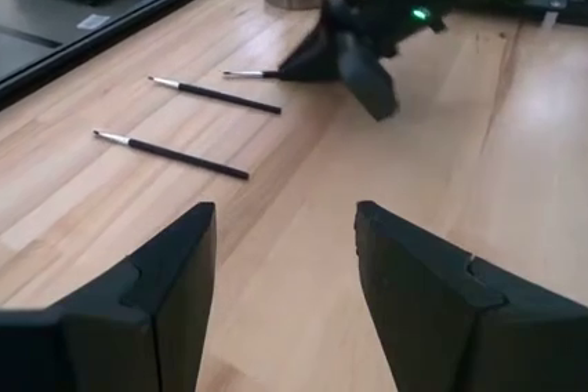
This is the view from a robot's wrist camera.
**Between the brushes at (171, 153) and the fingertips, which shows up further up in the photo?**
The brushes at (171, 153)

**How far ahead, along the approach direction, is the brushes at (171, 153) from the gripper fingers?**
22.8 cm

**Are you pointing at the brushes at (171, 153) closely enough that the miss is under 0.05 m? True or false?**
False

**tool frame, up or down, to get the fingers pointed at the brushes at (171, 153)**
Down

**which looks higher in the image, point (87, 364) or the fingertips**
The fingertips

